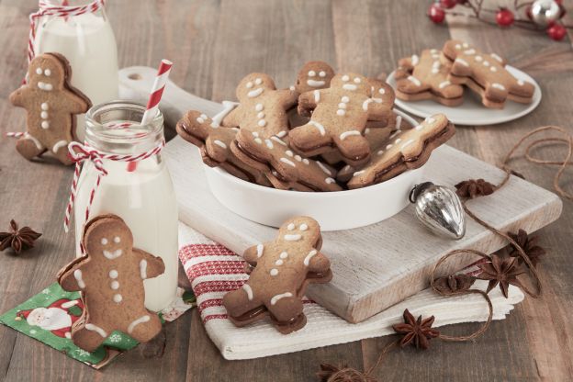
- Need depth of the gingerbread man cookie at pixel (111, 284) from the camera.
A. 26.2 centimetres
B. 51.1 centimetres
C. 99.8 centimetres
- C
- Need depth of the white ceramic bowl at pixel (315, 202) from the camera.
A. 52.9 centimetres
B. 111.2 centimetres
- B
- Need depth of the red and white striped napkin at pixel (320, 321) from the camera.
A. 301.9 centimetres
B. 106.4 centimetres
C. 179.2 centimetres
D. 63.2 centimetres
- B
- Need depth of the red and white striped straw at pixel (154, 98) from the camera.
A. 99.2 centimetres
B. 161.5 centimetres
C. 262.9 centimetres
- A
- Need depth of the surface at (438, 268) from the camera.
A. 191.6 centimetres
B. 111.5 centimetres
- B
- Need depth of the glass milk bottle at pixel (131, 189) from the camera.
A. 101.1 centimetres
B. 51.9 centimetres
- A
